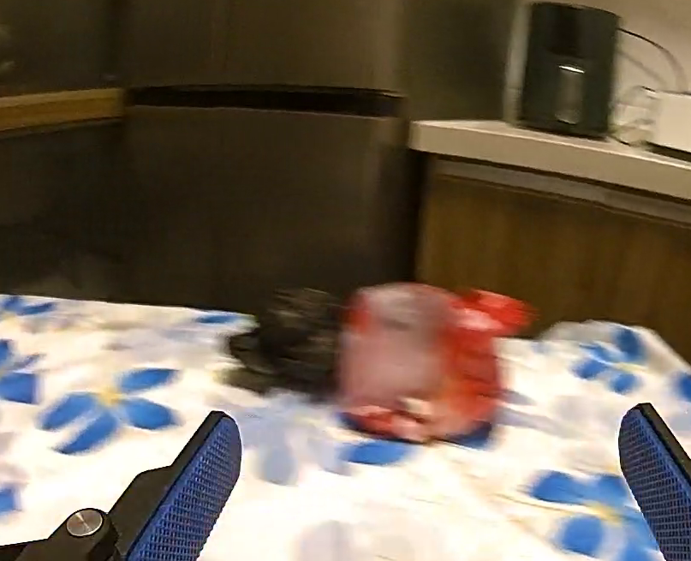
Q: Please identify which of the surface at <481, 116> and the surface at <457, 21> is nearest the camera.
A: the surface at <457, 21>
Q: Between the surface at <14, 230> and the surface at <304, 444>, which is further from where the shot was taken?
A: the surface at <14, 230>
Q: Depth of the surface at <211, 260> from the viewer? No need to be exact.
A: 1.07 m
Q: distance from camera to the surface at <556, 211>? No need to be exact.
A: 0.80 m
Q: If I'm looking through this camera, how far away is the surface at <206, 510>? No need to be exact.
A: 0.10 m
